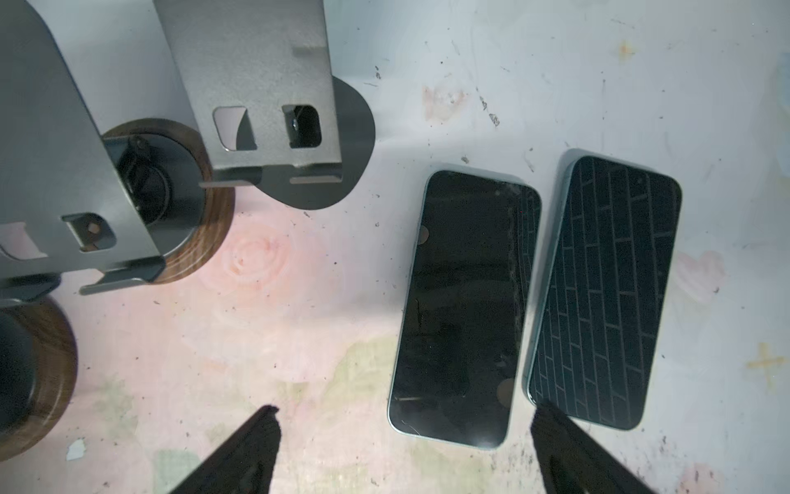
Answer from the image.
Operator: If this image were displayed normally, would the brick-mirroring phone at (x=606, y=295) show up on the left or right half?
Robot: right
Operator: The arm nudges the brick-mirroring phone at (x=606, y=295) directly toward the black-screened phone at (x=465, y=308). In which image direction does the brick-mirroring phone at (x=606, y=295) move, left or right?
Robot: left
